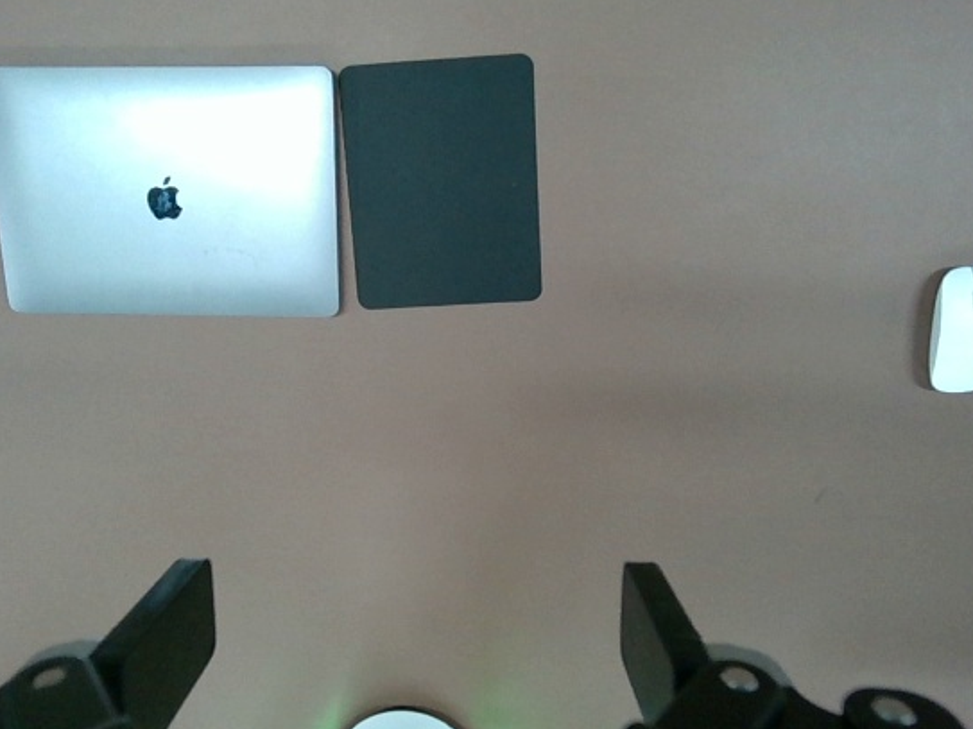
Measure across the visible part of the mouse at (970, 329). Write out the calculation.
True size ~ 11.1 cm
Opposite edges: (970, 267), (970, 391)
Apparent size = 391 - 267 = 124 px
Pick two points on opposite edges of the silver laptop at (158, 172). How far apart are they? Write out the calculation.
True size ~ 20.7 cm
Opposite edges: (158, 69), (160, 312)
Apparent size = sqrt((160 - 158)**2 + (312 - 69)**2) = 243 px
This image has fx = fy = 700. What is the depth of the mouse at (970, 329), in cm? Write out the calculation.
Distance from the camera = focal length * true size / apparent size = 700 * 11.1 / 124 = 62.7 cm
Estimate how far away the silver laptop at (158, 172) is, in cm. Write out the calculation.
Distance from the camera = focal length * true size / apparent size = 700 * 20.7 / 243 = 59.6 cm
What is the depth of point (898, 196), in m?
0.591
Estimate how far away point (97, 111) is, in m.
0.583
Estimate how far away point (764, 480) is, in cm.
64.8
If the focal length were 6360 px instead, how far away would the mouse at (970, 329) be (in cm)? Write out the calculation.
Distance from the camera = focal length * true size / apparent size = 6360 * 11.1 / 124 = 569.3 cm
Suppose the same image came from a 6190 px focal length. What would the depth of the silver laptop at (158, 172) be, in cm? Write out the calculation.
Distance from the camera = focal length * true size / apparent size = 6190 * 20.7 / 243 = 527.3 cm
